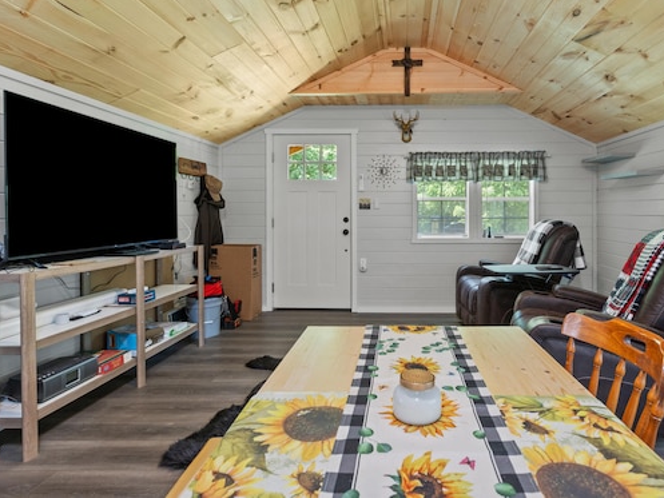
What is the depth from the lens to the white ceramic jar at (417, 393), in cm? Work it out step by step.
Opposite edges: (416, 368), (416, 426)
Real size across the view ≈ 13.1 cm
Size in pixels = 426 - 368 = 58 px
Focal length ≈ 420 px
Distance = focal length · real size / size in pixels = 420 · 13.1 / 58 = 94.9 cm
